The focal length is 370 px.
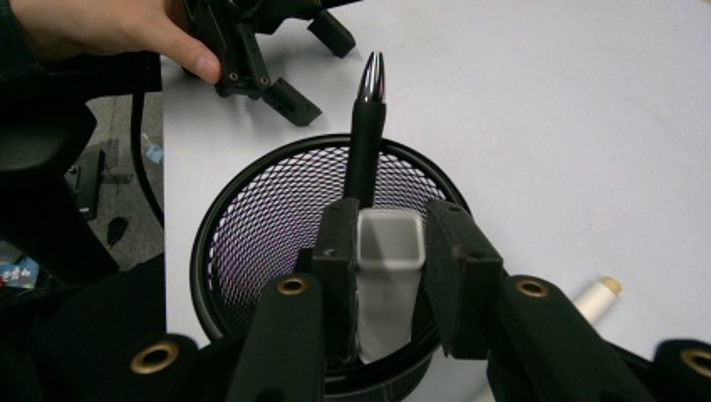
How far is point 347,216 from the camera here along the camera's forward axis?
0.09 meters

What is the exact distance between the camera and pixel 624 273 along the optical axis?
19.9 cm

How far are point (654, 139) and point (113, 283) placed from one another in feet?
1.46

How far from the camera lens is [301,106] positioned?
0.27 metres

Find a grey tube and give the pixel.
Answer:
(388, 252)

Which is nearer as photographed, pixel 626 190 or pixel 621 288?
pixel 621 288

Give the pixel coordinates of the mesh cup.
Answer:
(252, 226)

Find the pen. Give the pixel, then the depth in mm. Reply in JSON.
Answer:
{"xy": [366, 126], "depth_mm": 123}

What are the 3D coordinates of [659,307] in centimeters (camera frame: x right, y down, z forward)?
(15.8, 5.5, 18.7)

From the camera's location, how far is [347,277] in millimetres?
72

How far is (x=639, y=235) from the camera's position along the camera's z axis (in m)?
0.21

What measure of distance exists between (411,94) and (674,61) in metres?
0.22

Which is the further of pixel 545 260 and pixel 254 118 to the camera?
pixel 254 118

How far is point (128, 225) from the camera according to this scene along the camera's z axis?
107.9 centimetres

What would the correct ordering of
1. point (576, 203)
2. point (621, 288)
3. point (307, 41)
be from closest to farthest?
1. point (621, 288)
2. point (576, 203)
3. point (307, 41)

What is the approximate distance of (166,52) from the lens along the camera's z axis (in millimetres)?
241

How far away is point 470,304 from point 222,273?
8.6cm

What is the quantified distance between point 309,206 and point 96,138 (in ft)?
4.91

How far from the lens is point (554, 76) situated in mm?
301

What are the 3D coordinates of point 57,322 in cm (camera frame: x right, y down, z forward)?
(-24.4, 10.0, 29.7)
